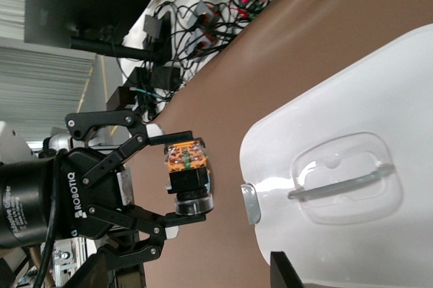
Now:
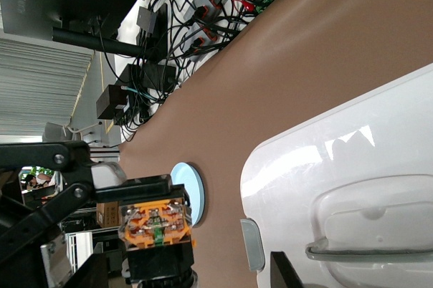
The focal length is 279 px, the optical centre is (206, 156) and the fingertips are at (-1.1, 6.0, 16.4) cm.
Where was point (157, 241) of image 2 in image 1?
[187, 167]
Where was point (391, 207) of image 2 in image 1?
[344, 158]
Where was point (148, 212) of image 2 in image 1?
[181, 149]
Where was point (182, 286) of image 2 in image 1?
[201, 195]
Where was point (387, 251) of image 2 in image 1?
[341, 182]
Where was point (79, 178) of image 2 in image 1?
[139, 131]
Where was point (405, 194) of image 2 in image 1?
[353, 148]
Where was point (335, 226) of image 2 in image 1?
[308, 177]
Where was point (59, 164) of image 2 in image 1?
[128, 122]
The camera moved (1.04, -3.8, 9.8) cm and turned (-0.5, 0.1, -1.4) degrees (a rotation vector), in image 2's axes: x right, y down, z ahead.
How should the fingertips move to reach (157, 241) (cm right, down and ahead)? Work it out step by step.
Same point in image 1: (187, 167)
Lens distortion: small
Without the rotation = (187, 167) rotated by (0.5, -0.1, 1.4) degrees = (186, 164)
Shift in y = 164 - 241 = -77 px
Pixels from centre = 164 - 156 = 8 px
Depth = (focal length · move down - pixels from centre · move ahead) / shift = (279 · (-3.8) - 8 · 9.8) / (-77) = (-1060.2 - 78.4) / (-77) = -1138.6 / (-77) = 14.8 cm
Right of the camera = (x - centre x) · depth / focal length = (157 - 206) · 14.8 / 279 = -2.6 cm
Down from the camera = (y - centre y) · depth / focal length = (241 - 156) · 14.8 / 279 = 4.5 cm
Offset = (right, down, depth) - fingertips = (-2.6, 4.5, 14.8) - (-1.1, 6.0, 16.4) = (-1.5, -1.5, -1.6) cm
Is that point where the fingertips would close? maybe
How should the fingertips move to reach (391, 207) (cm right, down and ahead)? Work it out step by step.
Same point in image 1: (344, 158)
Lens distortion: small
Without the rotation = (344, 158) rotated by (0.5, -0.1, 1.4) degrees = (343, 159)
Shift in x = 343 - 391 = -48 px
Pixels from centre = 343 - 206 = 137 px
Depth = (focal length · move right - pixels from centre · move ahead) / shift = (279 · 1.04 - 137 · 9.8) / (-48) = (290.16 - 1342.6) / (-48) = -1052.44 / (-48) = 21.9 cm
Right of the camera ≈ 14.7 cm
Down from the camera ≈ 4.0 cm
Offset = (right, down, depth) - fingertips = (14.7, 4.0, 21.9) - (-1.1, 6.0, 16.4) = (15.8, -2.0, 5.5) cm
Is that point where the fingertips would close? no
